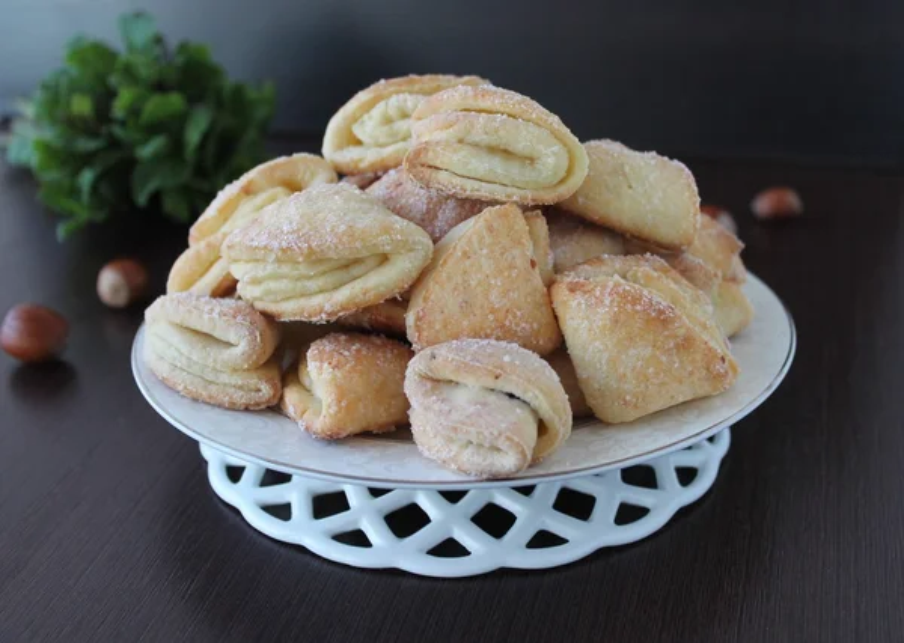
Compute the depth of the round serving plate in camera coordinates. 52.3 cm
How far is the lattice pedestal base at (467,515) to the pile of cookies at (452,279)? 8.6 cm
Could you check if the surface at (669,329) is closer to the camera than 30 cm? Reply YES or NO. NO
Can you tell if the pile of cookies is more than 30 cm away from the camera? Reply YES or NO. YES
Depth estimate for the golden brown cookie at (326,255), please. 55.9 cm
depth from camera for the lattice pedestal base 57.0 cm
